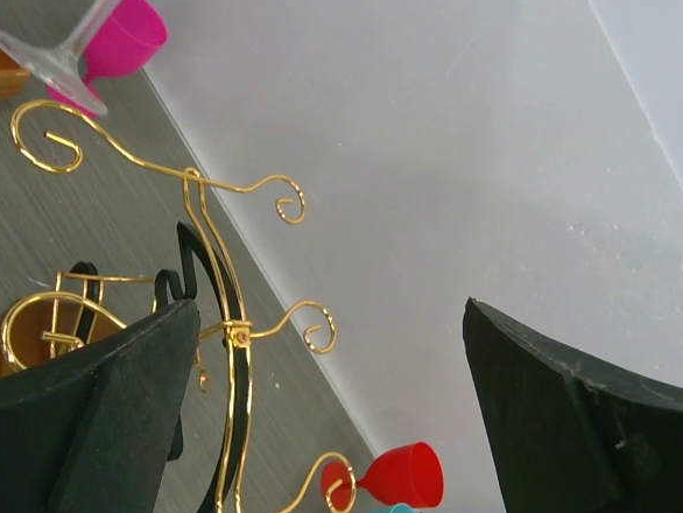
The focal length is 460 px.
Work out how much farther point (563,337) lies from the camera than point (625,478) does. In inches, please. 22.5
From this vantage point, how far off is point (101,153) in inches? 24.7
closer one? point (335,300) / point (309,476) point (309,476)
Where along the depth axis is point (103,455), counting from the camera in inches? 3.5
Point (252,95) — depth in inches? 28.1
